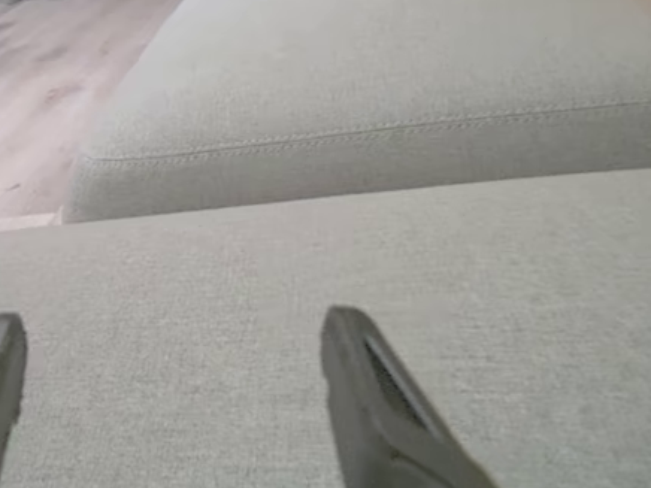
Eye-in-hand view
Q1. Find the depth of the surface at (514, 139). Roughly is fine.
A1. around 58 centimeters

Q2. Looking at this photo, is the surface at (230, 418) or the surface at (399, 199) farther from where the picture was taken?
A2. the surface at (399, 199)

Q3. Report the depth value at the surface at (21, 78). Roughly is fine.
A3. around 224 centimeters

